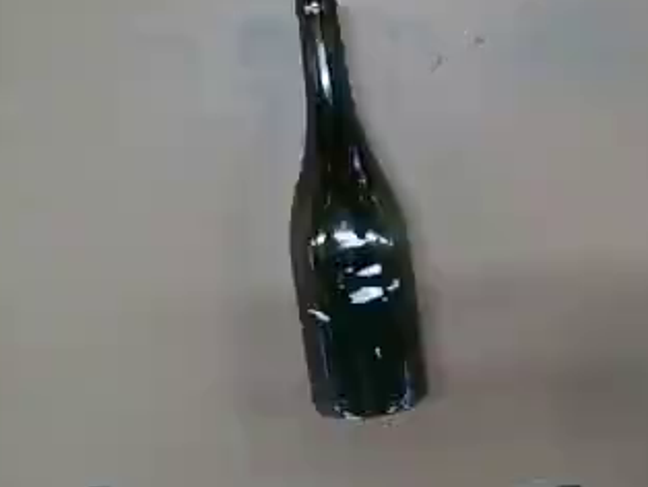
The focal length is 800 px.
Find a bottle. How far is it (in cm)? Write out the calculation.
Pixel: (351, 265)
Edges: (292, 211), (394, 196)
Apparent size = √((394 - 292)² + (211 - 196)²) = 103 px
Physical size ≈ 7.2 cm
Depth = focal length · physical size / apparent size = 800 · 7.2 / 103 = 55.9 cm
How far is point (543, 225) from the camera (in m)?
0.610
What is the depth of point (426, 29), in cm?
58.9
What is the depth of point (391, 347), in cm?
54.5
